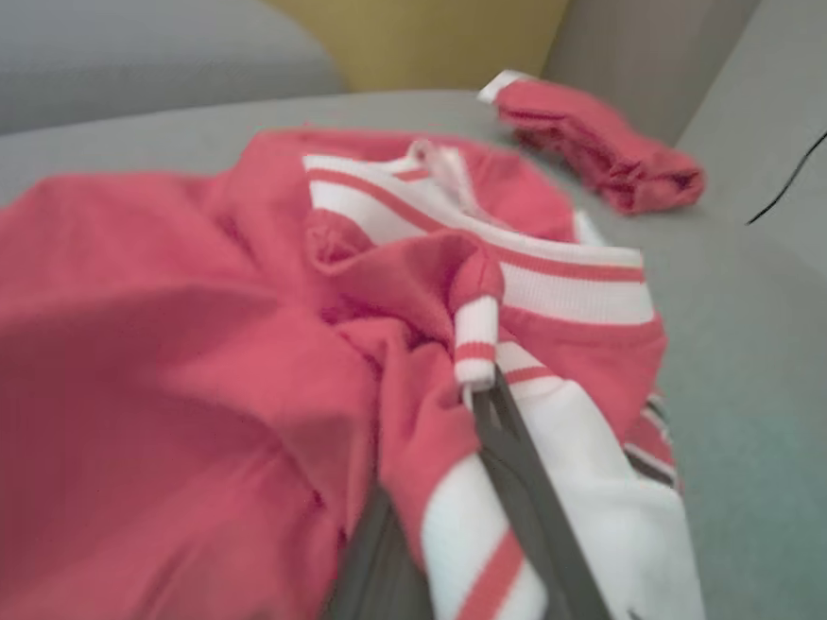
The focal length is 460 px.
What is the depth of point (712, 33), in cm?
71.6
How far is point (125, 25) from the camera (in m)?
0.41
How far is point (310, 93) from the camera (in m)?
0.55
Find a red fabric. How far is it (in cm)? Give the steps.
Pixel: (645, 176)
Edges: (500, 88), (687, 204)
Apparent size = √((687 − 500)² + (204 − 88)²) = 220 px
Physical size ≈ 17.4 cm
Distance = focal length × physical size ÷ apparent size = 460 × 17.4 ÷ 220 = 36.4 cm
